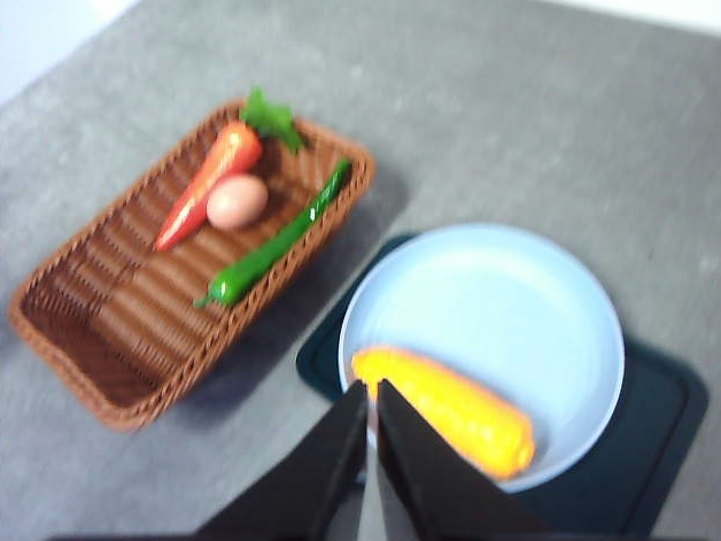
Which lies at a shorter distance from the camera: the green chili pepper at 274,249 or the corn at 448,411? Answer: Should be the corn.
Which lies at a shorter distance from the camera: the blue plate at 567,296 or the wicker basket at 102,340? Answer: Should be the blue plate.
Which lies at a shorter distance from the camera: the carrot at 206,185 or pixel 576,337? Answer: Should be pixel 576,337.
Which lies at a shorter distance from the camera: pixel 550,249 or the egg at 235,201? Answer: Should be pixel 550,249.
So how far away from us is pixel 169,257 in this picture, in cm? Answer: I'd estimate 50.4cm.
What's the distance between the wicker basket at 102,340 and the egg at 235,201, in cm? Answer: approx 16.9cm
